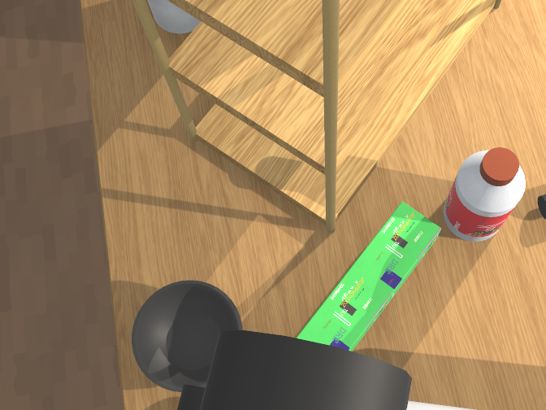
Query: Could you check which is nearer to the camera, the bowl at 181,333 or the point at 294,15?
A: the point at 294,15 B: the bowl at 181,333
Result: A
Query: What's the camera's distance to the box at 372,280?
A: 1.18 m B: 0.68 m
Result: B
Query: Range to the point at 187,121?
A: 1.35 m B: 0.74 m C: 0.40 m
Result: B
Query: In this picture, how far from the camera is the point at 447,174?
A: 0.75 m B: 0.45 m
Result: A
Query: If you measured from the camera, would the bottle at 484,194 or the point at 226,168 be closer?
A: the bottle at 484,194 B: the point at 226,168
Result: A
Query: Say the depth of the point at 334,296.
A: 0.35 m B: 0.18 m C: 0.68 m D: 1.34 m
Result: C
